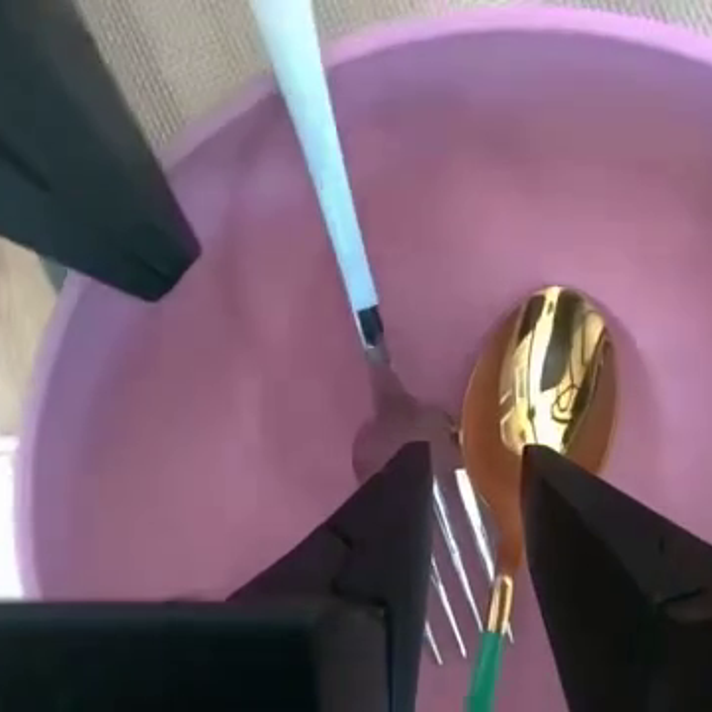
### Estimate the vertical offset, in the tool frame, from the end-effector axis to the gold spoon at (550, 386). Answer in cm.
0.2 cm up

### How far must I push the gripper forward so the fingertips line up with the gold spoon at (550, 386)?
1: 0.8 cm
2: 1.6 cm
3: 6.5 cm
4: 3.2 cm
4: 3.2 cm

